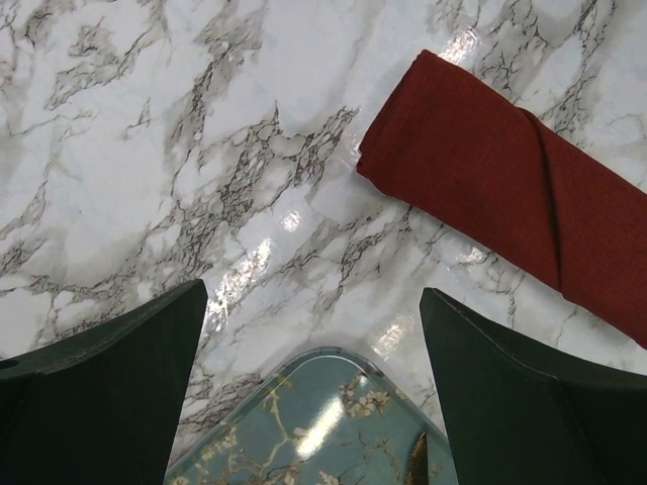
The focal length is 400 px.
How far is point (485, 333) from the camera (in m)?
0.096
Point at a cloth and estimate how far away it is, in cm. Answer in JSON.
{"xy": [448, 149], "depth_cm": 25.5}
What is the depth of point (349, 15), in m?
0.274
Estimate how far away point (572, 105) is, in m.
0.279
